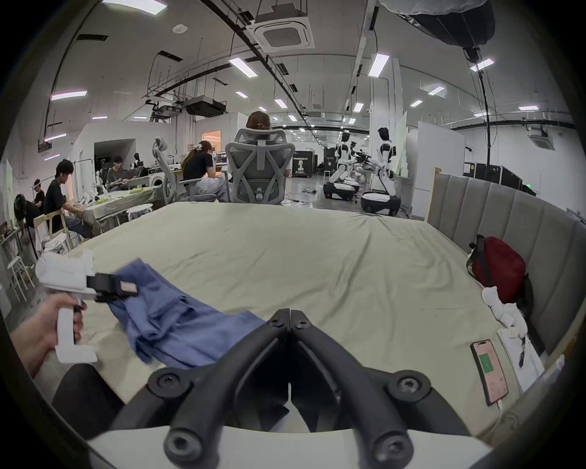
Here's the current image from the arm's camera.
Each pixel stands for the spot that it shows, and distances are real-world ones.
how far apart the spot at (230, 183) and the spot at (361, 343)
1.64 m
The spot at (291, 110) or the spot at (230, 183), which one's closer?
The spot at (230, 183)
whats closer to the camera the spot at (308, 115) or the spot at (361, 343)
The spot at (361, 343)
